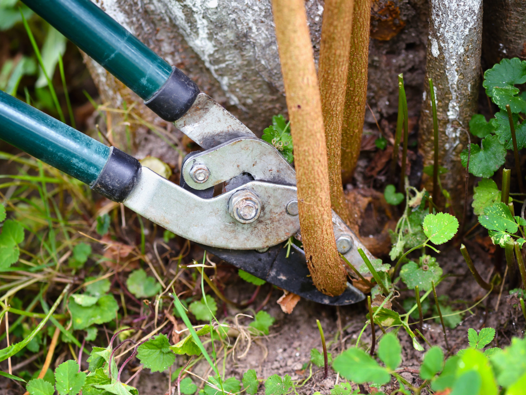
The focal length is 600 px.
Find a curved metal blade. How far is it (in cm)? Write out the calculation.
Pixel: (285, 272)
Edges: (200, 245), (361, 301)
Size in pixels = sqrt((361 - 200)**2 + (301 - 245)**2) = 170 px
True size ~ 12.4 cm
Depth = focal length * true size / size in pixels = 600 * 12.4 / 170 = 43.8 cm
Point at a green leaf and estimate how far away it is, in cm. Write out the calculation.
Pixel: (360, 367)
Edges: (335, 358), (390, 379)
Size in pixels = sqrt((390 - 335)**2 + (379 - 358)**2) = 59 px
True size ~ 3.1 cm
Depth = focal length * true size / size in pixels = 600 * 3.1 / 59 = 31.5 cm
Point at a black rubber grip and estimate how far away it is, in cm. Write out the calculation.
Pixel: (174, 96)
Edges: (158, 114), (190, 79)
Size in pixels = sqrt((190 - 158)**2 + (114 - 79)**2) = 47 px
True size ~ 3.2 cm
Depth = focal length * true size / size in pixels = 600 * 3.2 / 47 = 40.9 cm
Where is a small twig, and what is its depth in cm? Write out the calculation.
Pixel: (514, 150)
Edges: (507, 105), (521, 191)
Size in pixels = sqrt((521 - 507)**2 + (191 - 105)**2) = 87 px
True size ~ 6.1 cm
Depth = focal length * true size / size in pixels = 600 * 6.1 / 87 = 42.1 cm
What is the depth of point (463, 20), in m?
0.399
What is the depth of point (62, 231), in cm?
56.7
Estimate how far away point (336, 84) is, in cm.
36.8
